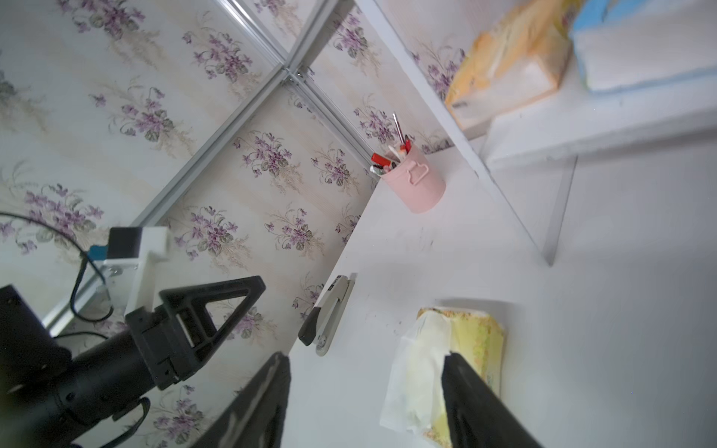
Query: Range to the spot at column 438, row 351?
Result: Somewhere near 10.8 in.
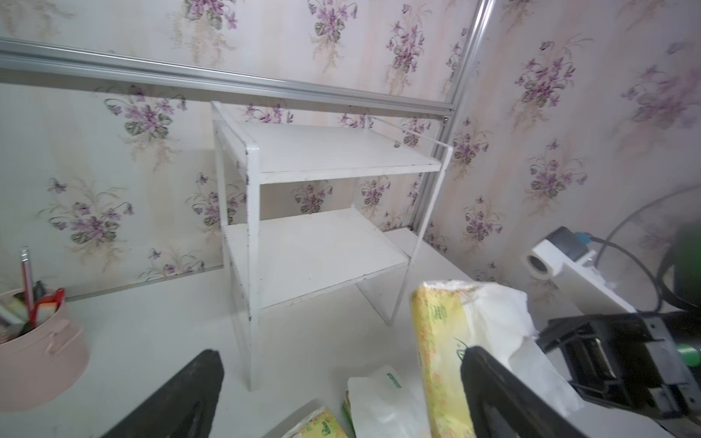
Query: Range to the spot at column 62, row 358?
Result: Somewhere near 13.0 in.
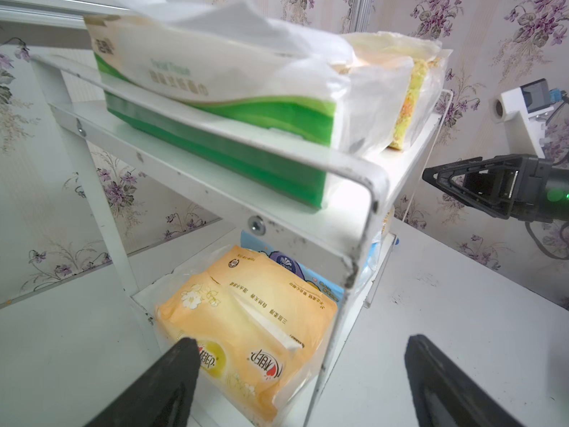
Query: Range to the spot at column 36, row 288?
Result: Somewhere near 18.5 in.
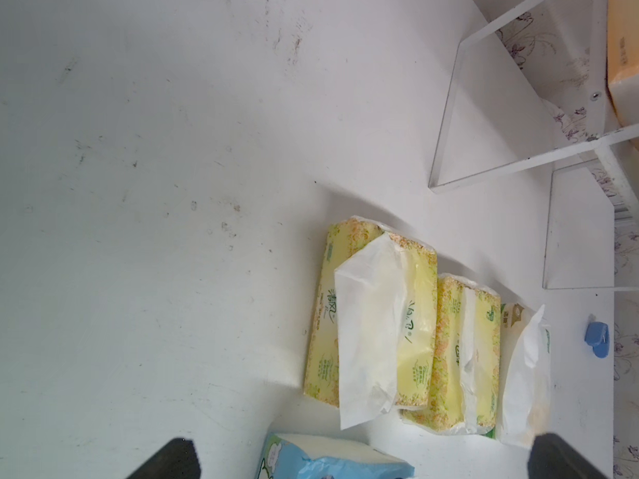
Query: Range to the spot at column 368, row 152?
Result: Somewhere near 12.9 in.
